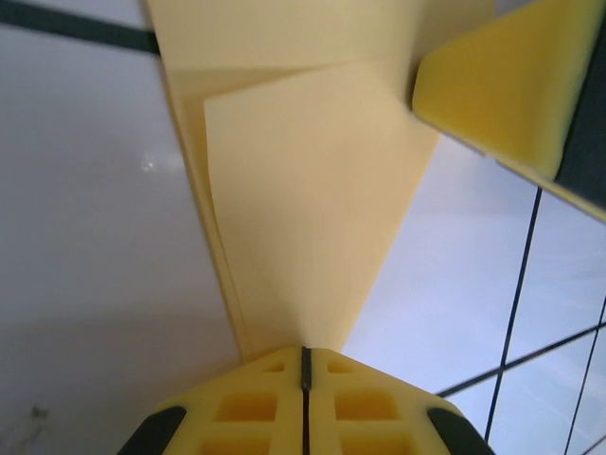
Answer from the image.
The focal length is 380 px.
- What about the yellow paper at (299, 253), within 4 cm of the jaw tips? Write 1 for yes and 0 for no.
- 1
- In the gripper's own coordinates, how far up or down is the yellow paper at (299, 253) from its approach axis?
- 2.7 cm up
